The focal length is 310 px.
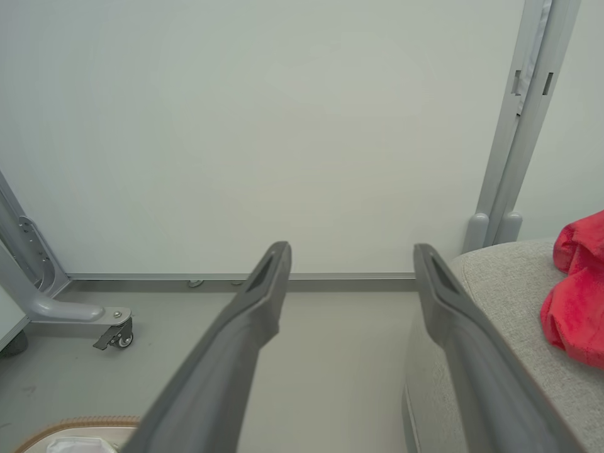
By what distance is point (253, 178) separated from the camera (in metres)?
0.619

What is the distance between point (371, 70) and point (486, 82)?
0.633 feet

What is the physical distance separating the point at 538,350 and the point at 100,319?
2.511ft

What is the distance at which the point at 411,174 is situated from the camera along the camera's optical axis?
0.573 meters

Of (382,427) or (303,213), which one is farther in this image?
(303,213)

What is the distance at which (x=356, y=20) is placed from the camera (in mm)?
457

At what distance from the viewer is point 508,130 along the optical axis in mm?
507

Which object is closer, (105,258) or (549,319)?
(549,319)

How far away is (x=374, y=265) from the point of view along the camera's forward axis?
69.7 cm

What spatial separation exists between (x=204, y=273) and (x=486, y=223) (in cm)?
64.2

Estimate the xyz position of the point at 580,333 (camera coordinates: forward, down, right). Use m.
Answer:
(0.195, 0.078, 0.201)

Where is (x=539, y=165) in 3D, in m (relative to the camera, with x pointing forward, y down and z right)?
(0.527, -0.117, 0.450)

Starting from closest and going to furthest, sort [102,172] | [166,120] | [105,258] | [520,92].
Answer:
[520,92], [166,120], [102,172], [105,258]

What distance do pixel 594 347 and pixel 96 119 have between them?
2.467 feet

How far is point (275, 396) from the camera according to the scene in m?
0.569

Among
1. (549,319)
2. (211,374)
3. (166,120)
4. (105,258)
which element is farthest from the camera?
(105,258)

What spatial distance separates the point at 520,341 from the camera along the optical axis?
0.237 m

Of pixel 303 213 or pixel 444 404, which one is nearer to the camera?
pixel 444 404

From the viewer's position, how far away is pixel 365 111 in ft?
1.724

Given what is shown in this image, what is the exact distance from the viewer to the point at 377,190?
59.9cm

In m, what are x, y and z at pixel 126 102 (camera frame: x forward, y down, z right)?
(0.567, -0.217, -0.303)

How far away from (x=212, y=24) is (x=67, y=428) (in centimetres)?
60.0

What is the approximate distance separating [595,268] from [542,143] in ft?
1.259
